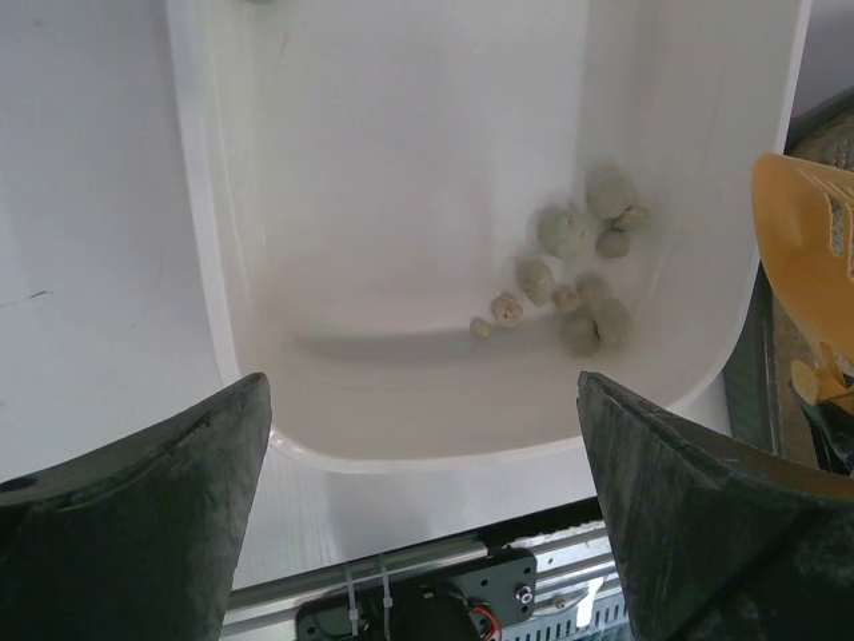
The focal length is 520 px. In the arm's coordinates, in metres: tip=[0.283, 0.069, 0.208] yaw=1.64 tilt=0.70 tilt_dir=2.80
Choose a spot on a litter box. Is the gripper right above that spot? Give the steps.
Litter box: pixel (378, 146)
Going straight down, the gripper lands at: (330, 281)
Error right in the picture ≈ 0.033 m
Error up in the picture ≈ 0.082 m
Picture right, in the arm's axes = (cos(yaw), sin(yaw)) = (cos(1.64), sin(1.64)) = (-0.069, 0.998)
Picture up, in the arm's axes = (-sin(yaw), cos(yaw)) = (-0.998, -0.069)
Move = error right · picture right + error up · picture up = 0.033 · (-0.069, 0.998) + 0.082 · (-0.998, -0.069) = (-0.084, 0.027) m
New position = tip + move = (0.283, 0.069) + (-0.084, 0.027) = (0.199, 0.096) m
Distance to move = √((-0.084)² + 0.027²) = 0.088 m
Lined up (within 0.02 m)? 0.088 ≥ 0.02, so no
